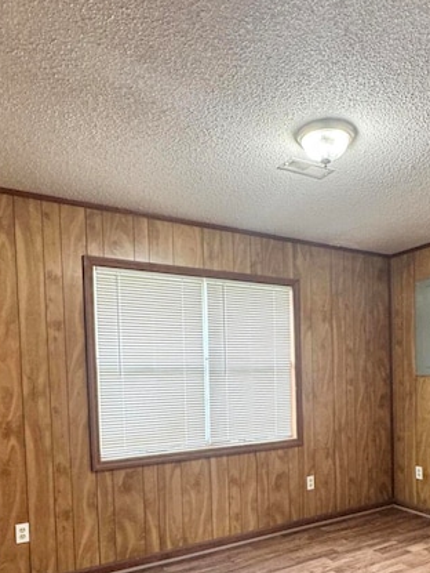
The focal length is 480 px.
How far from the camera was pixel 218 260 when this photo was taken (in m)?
3.79

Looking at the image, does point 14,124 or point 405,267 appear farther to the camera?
point 405,267

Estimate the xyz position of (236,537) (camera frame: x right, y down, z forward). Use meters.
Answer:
(0.16, 1.96, 3.39)

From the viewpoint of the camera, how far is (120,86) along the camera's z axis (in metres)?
2.18

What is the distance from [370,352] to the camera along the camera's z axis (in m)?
4.28

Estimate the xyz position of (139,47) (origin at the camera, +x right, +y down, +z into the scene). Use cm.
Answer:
(-23, -78, 195)

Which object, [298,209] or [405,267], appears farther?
[405,267]

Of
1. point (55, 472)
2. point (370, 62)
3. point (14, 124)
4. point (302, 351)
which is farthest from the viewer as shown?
point (302, 351)

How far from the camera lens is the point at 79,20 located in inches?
72.1

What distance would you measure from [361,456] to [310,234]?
6.65 ft

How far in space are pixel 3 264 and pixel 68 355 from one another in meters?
0.64

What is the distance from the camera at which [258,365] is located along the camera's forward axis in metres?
3.81

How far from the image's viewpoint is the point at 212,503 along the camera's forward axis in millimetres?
3387

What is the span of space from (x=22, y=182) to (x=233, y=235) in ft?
4.79

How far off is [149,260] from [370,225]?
169 cm

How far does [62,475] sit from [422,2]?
298cm

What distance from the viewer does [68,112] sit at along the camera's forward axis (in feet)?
7.87

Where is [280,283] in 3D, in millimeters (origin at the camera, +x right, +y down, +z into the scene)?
(560, 20, 4002)

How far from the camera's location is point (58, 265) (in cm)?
330

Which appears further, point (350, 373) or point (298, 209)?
point (350, 373)

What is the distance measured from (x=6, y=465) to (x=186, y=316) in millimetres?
1529

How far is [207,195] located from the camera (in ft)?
10.8

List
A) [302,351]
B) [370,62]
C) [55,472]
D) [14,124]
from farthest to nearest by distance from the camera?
[302,351] > [55,472] > [14,124] > [370,62]
